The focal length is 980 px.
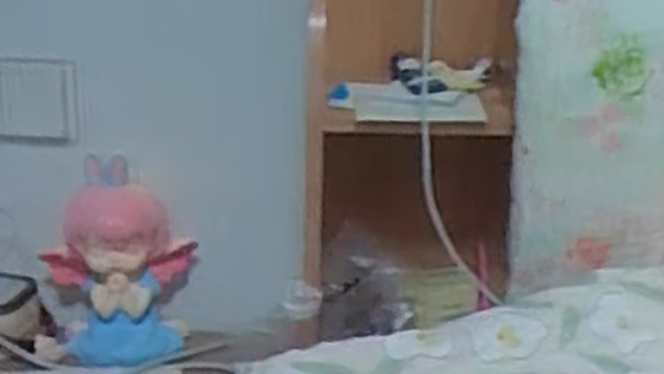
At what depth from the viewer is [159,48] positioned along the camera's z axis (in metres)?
1.027

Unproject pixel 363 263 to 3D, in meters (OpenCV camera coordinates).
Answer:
(0.034, 0.082, 1.067)

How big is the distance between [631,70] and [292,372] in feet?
1.333

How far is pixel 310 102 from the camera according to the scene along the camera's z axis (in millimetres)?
932

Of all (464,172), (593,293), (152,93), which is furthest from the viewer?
(152,93)

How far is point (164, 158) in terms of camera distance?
109.7 cm

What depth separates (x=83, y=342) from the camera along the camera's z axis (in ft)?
3.699

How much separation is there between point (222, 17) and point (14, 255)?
41.7 centimetres

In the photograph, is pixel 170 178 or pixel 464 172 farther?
pixel 170 178

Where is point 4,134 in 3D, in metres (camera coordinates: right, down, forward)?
(-0.369, -0.059, 1.122)

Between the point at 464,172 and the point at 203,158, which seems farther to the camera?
the point at 203,158

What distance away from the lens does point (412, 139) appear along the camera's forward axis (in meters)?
0.922

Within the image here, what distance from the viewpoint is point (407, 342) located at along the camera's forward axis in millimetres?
780

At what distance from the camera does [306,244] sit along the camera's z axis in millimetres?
1075

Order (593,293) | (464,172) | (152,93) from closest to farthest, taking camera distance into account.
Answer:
(593,293), (464,172), (152,93)

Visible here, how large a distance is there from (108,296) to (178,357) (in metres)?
0.103

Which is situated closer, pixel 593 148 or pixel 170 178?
pixel 593 148

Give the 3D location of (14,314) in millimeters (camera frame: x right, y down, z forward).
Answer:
(-366, 147, 1148)

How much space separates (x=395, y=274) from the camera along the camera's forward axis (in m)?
1.056

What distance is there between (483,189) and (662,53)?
0.202 metres

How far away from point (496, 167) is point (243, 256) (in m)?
0.338

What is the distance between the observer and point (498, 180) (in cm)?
92.3

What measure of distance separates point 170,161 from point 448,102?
1.079 feet
